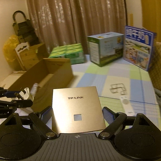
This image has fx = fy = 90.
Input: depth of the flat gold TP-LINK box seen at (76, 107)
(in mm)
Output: 137 millimeters.
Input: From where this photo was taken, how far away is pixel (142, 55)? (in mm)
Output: 518 millimeters.
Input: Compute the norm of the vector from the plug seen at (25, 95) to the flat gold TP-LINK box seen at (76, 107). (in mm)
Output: 144 millimeters.
